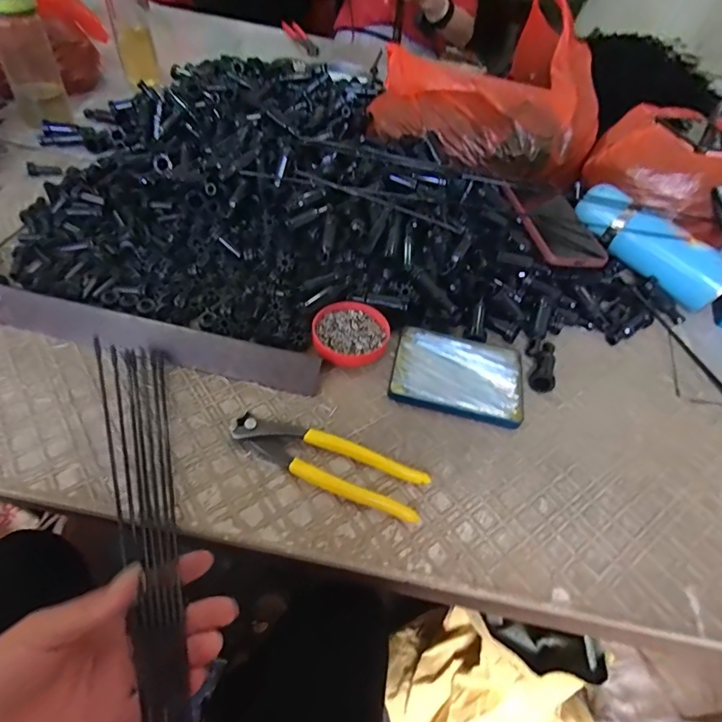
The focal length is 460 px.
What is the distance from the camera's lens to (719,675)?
2.130 feet

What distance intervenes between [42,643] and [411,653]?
2.605ft

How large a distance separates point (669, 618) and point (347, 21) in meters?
1.753

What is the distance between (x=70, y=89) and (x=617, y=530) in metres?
1.054

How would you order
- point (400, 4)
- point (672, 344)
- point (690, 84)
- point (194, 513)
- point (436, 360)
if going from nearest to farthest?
point (194, 513) < point (436, 360) < point (672, 344) < point (690, 84) < point (400, 4)

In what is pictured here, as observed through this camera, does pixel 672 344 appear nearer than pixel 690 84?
Yes

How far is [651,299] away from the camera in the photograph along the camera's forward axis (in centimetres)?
58.2

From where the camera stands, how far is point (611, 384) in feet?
1.614

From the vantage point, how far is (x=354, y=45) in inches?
54.67

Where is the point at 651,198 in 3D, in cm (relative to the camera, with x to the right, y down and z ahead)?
(37.9, -21.2, 60.6)

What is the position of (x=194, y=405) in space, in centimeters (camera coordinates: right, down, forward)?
(-14.9, 3.9, 41.6)

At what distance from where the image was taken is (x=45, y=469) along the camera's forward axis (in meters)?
0.358

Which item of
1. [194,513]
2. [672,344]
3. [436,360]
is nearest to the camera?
[194,513]

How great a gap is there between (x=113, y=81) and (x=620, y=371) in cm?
100.1

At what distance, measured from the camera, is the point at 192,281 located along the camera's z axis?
50.6 cm

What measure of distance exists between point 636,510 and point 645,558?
0.042 m

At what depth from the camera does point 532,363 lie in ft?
1.630

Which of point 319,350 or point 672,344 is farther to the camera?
point 672,344

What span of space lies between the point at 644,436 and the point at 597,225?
28.8cm

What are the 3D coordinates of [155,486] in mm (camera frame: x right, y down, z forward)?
(-157, 96, 353)

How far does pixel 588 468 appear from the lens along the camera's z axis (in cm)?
41.4

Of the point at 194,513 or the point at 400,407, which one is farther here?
the point at 400,407

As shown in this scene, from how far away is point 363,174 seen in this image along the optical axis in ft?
1.926
